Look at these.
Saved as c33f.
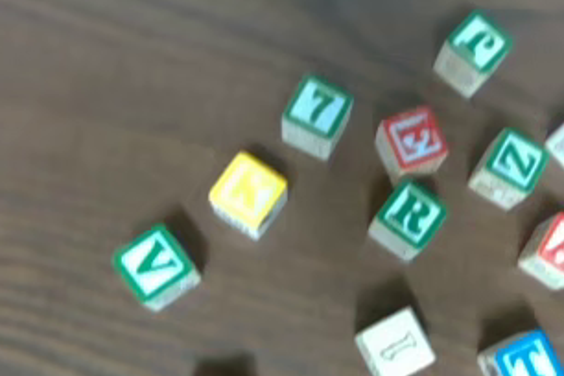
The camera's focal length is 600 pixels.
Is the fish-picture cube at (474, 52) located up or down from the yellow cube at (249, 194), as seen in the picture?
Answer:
up
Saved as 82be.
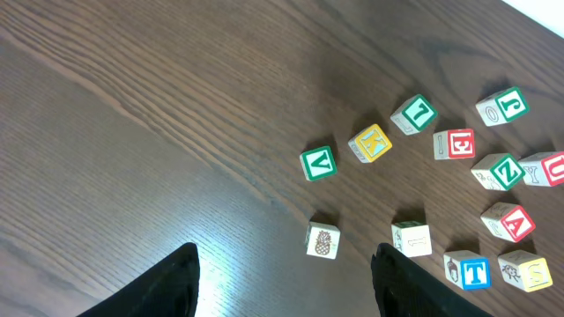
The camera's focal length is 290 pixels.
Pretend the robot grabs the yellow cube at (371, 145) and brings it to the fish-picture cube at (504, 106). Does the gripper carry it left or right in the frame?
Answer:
right
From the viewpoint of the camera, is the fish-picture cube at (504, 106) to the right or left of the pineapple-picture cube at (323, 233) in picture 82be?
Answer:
right
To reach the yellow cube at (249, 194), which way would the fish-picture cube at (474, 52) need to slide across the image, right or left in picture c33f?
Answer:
left
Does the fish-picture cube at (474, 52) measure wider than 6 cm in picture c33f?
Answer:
nope
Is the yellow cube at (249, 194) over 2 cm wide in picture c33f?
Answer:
yep
